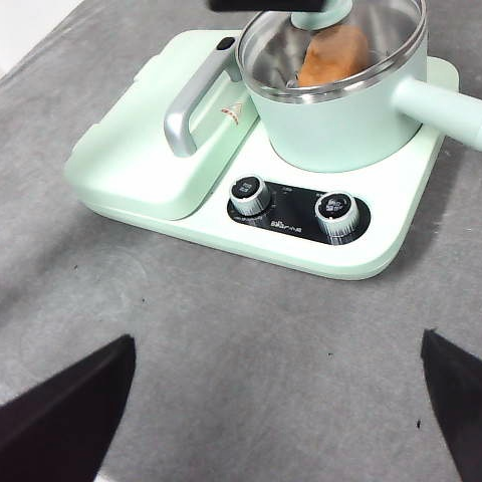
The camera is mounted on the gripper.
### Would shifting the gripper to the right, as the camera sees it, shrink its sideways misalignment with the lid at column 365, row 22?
yes

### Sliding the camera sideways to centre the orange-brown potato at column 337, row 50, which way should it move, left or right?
right

